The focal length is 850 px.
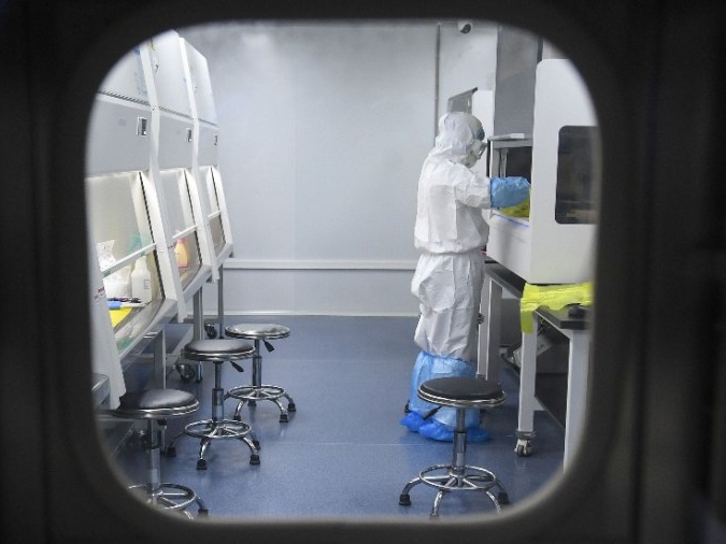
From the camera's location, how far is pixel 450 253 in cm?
417

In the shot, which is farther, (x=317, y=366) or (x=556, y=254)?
(x=317, y=366)

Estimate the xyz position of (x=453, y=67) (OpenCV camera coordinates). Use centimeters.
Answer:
(70, -159, 664)

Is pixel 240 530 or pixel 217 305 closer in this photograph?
pixel 240 530

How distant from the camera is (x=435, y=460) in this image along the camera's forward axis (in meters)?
3.95

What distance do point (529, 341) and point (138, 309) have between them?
169cm

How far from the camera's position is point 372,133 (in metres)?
6.72

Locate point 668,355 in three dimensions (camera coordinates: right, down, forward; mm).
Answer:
(430, 117, 1214)

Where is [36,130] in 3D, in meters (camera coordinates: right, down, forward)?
(-0.45, -0.20, 1.16)

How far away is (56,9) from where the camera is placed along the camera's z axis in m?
1.15

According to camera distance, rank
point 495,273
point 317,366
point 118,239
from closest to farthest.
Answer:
1. point 118,239
2. point 495,273
3. point 317,366

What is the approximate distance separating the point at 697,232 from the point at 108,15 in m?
0.87

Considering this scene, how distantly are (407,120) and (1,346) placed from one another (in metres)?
5.72

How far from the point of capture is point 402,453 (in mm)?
4012

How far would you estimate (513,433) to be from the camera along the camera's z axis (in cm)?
434

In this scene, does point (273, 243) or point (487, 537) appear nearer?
point (487, 537)

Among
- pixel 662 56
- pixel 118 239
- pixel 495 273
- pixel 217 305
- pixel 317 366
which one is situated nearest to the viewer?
pixel 662 56

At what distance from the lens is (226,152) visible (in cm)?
676

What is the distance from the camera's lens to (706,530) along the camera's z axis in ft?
4.01

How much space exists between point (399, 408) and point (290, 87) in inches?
120

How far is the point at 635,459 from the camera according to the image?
124cm

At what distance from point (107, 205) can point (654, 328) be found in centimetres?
240

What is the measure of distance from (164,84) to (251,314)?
3.57m
